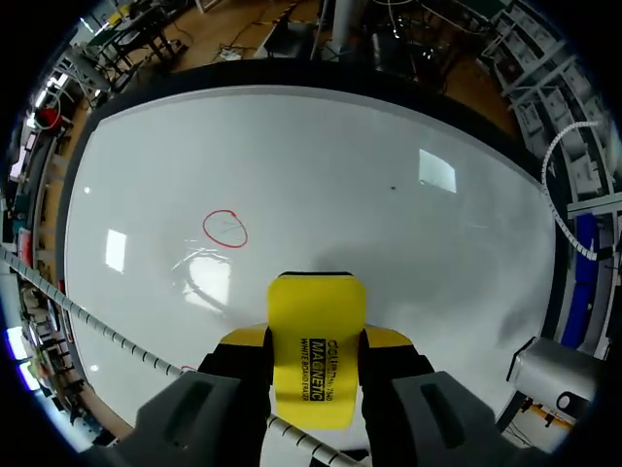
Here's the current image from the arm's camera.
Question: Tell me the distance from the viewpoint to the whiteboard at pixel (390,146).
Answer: 16.7 cm

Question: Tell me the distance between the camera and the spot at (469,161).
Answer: 16.9 cm

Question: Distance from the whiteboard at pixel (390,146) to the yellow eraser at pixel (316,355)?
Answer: 17.6 cm

